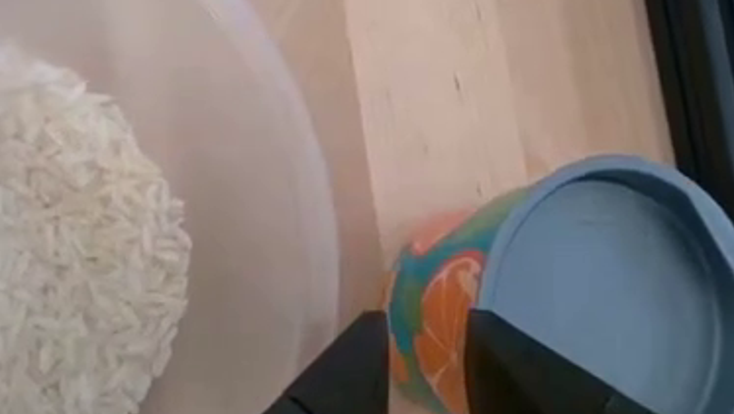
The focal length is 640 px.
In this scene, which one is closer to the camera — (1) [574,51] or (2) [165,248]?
(2) [165,248]

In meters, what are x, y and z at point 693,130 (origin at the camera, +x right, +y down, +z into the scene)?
(0.099, -0.023, 0.195)

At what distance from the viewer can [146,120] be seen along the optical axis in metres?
0.143

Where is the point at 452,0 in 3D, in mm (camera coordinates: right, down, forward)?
(24, -58, 185)

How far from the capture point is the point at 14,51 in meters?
0.140

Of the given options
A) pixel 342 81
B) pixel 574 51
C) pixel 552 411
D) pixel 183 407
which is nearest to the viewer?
pixel 552 411

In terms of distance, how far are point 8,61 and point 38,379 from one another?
6.8 centimetres

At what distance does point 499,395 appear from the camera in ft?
0.279

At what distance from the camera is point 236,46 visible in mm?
148

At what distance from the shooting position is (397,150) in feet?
0.567

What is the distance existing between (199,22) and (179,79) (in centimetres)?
1.7

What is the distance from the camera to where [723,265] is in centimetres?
12.7

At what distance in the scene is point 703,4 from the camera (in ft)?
0.622

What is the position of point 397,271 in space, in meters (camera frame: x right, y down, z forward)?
(0.007, 0.016, 0.155)

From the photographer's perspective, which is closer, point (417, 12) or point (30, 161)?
point (30, 161)

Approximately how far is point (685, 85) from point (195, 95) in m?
0.146

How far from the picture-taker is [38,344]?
5.05 inches

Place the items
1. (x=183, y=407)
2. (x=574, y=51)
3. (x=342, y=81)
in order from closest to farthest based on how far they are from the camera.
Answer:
1. (x=183, y=407)
2. (x=342, y=81)
3. (x=574, y=51)

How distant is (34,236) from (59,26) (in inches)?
1.96

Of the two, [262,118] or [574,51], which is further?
[574,51]

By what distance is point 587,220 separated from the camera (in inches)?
4.96

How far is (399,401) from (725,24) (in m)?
0.144
